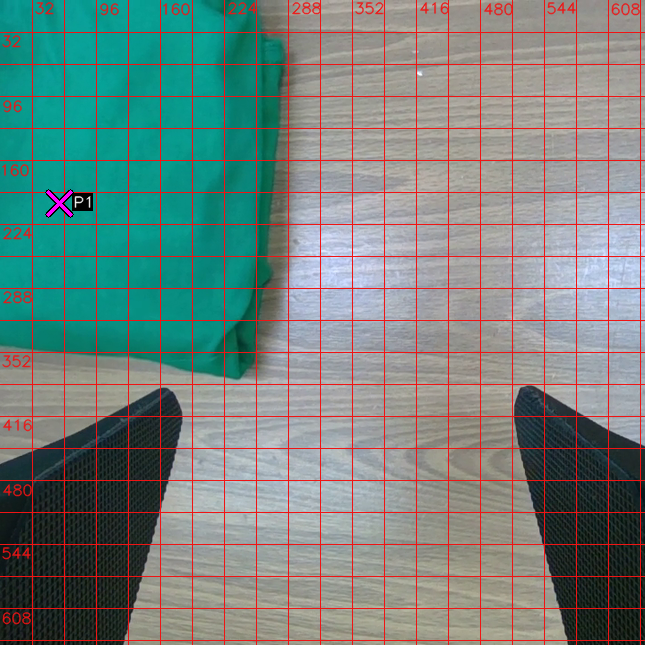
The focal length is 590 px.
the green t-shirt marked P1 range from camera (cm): 29.1
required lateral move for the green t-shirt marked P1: left
